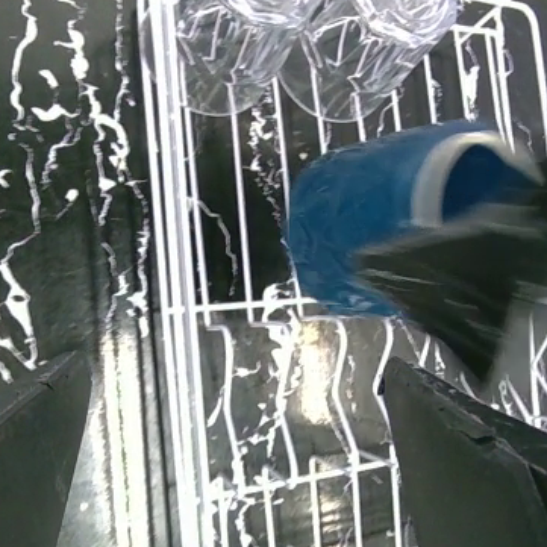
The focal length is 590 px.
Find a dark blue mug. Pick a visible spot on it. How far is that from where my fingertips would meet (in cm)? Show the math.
Where the fingertips would meet: pixel (238, 371), depth ≈ 14.9 cm
Dark blue mug: pixel (367, 194), depth ≈ 24.4 cm
Forward = object depth - fingertip depth = 24.4 - 14.9 = 9.5 cm
Right of the fingertips ≈ 5.2 cm
Down from the fingertips ≈ -6.1 cm
Total distance = √(forward² + right² + down²) = √(9.5² + 5.2² + (-6.1)²) = 12.4 cm
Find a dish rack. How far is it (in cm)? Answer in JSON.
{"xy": [285, 467], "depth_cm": 37.8}
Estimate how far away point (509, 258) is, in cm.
18.1
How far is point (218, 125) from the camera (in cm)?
37.6
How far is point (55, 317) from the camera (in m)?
0.329
